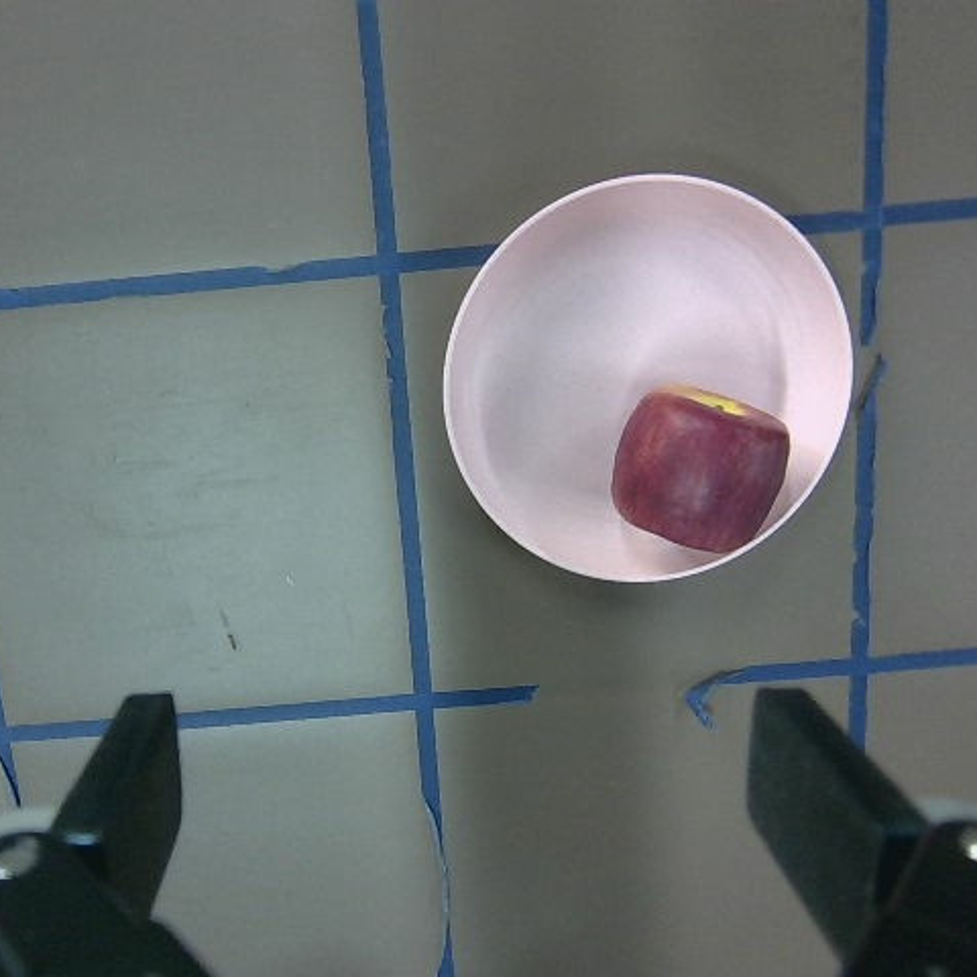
Does pointing the jaws straight at the bowl at pixel (654, 279) require an upward or a downward shift in the gripper camera image?
Answer: up
Distance the end effector must still advance to come level with the bowl at pixel (654, 279)? Give it in cm. No need to be exact.
Answer: 33
On which side, left or right, of the fingers is the bowl at pixel (654, 279)?
Answer: right
